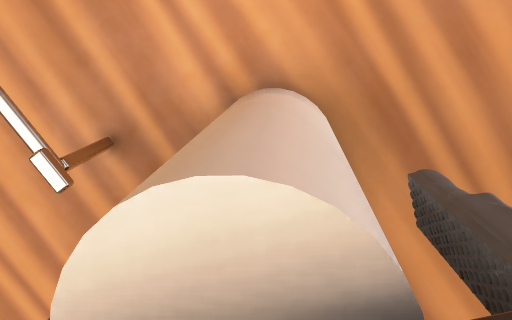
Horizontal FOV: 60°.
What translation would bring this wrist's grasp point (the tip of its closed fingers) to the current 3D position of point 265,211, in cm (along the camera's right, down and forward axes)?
(-0.8, -2.0, -9.4)

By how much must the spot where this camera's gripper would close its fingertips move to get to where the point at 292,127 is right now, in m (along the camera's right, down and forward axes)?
(0.003, -0.042, -0.027)

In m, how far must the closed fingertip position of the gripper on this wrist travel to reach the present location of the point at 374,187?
0.149

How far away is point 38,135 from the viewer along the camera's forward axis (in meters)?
0.246

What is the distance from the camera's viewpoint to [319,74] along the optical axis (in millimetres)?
296

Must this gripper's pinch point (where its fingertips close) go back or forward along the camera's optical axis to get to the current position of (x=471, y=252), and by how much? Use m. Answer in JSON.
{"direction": "back", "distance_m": 0.063}

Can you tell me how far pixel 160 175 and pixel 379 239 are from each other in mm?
51

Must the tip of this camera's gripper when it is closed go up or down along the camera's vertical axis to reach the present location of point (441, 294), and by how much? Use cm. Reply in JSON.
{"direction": "down", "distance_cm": 6.9}

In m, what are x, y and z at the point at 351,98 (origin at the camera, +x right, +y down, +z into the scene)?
(0.065, -0.042, 0.298)

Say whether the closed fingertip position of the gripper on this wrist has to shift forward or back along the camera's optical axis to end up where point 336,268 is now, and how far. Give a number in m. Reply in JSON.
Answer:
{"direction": "back", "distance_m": 0.092}

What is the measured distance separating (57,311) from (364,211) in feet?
0.242

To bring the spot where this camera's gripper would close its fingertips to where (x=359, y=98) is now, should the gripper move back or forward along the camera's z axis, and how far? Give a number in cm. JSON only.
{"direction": "forward", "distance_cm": 11.5}

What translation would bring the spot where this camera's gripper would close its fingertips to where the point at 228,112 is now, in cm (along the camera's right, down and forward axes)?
(-2.2, -5.3, 2.4)

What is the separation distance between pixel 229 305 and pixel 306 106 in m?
0.166

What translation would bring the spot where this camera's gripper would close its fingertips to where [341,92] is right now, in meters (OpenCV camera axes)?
(0.048, -0.076, 0.115)

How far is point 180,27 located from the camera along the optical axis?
11.67 inches

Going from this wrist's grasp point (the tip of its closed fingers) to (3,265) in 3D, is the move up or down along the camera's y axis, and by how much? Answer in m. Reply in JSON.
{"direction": "down", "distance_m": 0.054}

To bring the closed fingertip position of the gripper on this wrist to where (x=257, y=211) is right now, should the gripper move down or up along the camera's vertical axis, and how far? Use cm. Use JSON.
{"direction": "up", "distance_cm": 2.0}

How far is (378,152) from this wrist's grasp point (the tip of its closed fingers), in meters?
0.148

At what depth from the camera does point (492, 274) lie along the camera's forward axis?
0.109 meters
